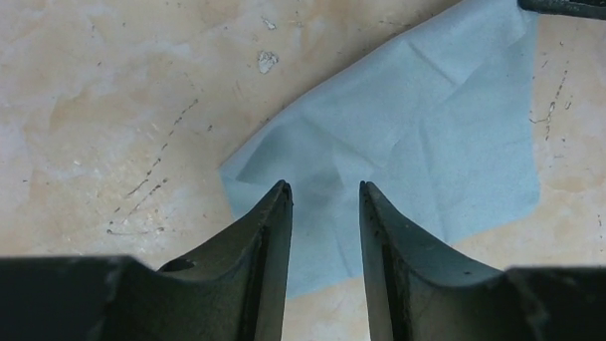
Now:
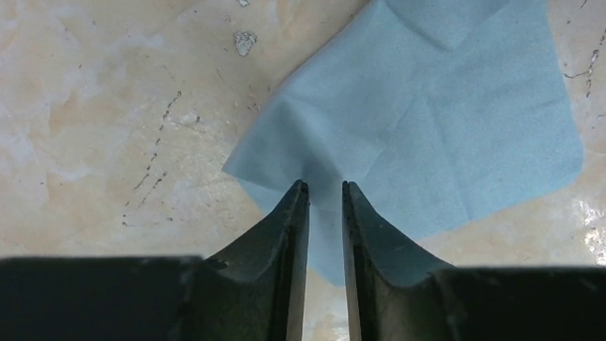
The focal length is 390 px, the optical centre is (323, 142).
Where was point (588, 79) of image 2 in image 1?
[547, 125]
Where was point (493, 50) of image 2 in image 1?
[476, 93]
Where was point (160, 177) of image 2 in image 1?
[160, 184]
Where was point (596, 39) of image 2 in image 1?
[553, 93]
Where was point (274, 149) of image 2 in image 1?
[283, 161]
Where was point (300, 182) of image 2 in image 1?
moved
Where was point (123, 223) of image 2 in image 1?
[108, 231]
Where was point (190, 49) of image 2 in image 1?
[214, 61]
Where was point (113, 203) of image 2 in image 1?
[102, 208]
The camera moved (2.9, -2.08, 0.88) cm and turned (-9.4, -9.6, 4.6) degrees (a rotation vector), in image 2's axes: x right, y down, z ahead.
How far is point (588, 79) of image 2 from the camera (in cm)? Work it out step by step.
Same point in image 1: (547, 125)
Lens distortion: small
With the camera's turn undone = (547, 125) rotated by (9.4, 9.6, -4.6) degrees = (647, 30)
Parallax in x = 647 - 588 = 59 px
Pixels from centre = 647 - 323 = 324 px
Depth = (focal length * move right - pixels from centre * move ahead) / parallax = (390 * 2.9 - 324 * 0.88) / 59 = (1131 - 285.12) / 59 = 845.88 / 59 = 14.3 cm
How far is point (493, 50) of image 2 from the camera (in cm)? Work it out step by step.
Same point in image 1: (476, 93)
Lens distortion: small
With the camera's turn undone = (476, 93) rotated by (9.4, 9.6, -4.6) degrees = (558, 2)
Parallax in x = 558 - 493 = 65 px
Pixels from centre = 558 - 323 = 235 px
Depth = (focal length * move right - pixels from centre * move ahead) / parallax = (390 * 2.9 - 235 * 0.88) / 65 = (1131 - 206.8) / 65 = 924.2 / 65 = 14.2 cm
